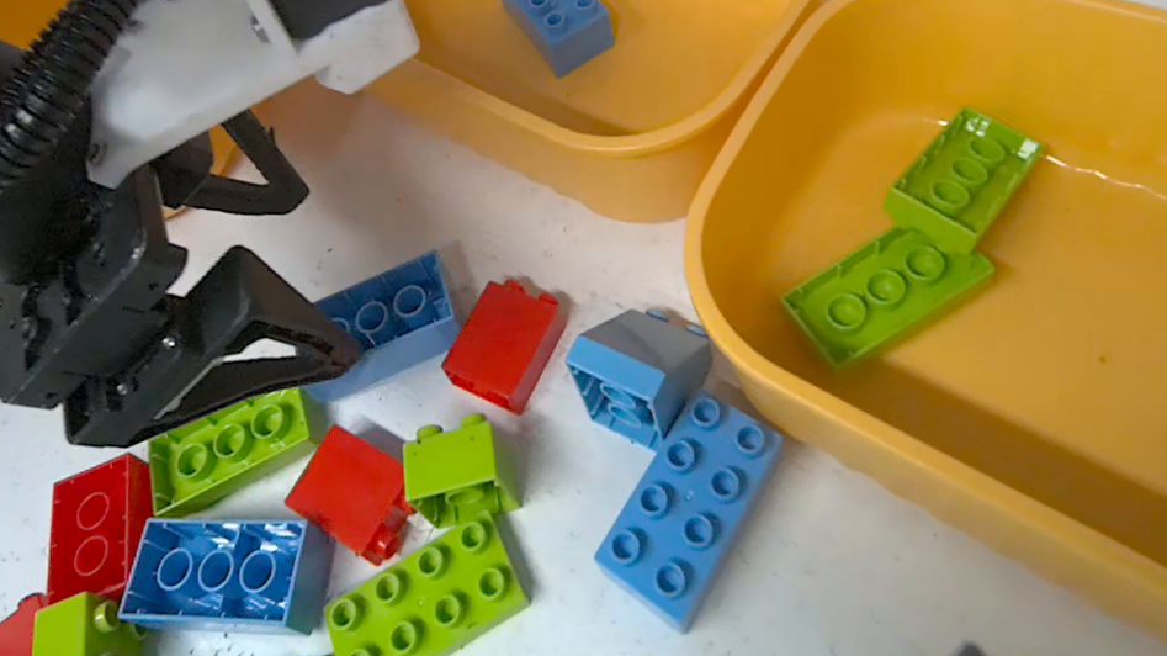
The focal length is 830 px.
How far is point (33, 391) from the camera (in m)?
0.218
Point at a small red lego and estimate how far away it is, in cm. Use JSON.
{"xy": [102, 501], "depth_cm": 31.0}
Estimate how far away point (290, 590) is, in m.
0.272
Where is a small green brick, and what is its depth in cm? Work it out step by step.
Location: (858, 306)
Edge pixels: (808, 336), (947, 254)
Span in pixels = sqrt((947 - 808)^2 + (336 - 254)^2) = 161 px
Real span: about 5.6 cm
Depth = focal length * real span / span in pixels = 830 * 5.6 / 161 = 28.9 cm
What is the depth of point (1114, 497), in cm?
24.9
